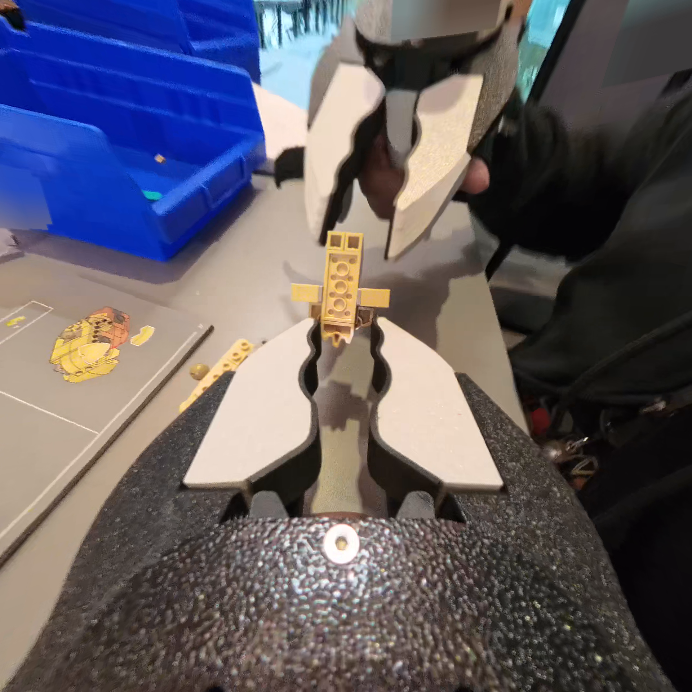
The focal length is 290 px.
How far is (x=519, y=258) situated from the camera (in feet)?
6.11

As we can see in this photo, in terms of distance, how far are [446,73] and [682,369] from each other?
183mm

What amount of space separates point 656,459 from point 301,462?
0.560ft

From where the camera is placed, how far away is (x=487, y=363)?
0.779 feet

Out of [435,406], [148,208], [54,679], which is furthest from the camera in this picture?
[148,208]

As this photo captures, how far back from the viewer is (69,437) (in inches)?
6.18

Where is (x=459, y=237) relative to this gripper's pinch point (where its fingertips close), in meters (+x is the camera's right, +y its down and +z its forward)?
(0.141, -0.123, 0.215)

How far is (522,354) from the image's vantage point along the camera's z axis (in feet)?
0.82

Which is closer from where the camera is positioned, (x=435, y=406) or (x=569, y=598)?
(x=569, y=598)

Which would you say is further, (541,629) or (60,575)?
(60,575)

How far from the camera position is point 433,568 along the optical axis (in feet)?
0.15

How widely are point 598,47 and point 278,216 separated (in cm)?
69.5

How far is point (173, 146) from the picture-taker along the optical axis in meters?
0.36

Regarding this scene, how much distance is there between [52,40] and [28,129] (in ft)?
0.87

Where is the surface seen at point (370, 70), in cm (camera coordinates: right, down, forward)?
(1.3, -14.4, 15.2)

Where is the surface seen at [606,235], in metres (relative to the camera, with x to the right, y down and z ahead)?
(0.273, -0.115, 0.303)

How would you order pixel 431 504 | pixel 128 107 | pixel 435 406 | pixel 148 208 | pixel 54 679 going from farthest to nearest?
pixel 128 107 → pixel 148 208 → pixel 435 406 → pixel 431 504 → pixel 54 679

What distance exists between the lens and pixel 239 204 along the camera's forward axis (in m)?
0.34

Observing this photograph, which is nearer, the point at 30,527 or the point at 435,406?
the point at 435,406

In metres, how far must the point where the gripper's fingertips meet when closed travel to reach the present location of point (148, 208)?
0.18

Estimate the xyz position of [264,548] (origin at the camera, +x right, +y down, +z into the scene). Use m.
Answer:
(-0.014, 0.034, 0.048)

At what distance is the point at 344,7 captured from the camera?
4281mm

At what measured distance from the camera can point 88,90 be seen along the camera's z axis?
0.34 meters

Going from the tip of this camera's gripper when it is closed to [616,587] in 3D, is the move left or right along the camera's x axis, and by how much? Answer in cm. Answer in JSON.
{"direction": "right", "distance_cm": 4.5}

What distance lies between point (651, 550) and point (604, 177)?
30.9cm

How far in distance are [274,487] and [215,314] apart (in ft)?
0.63

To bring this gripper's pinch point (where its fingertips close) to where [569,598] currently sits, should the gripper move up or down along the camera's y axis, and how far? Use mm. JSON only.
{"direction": "down", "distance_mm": 49}
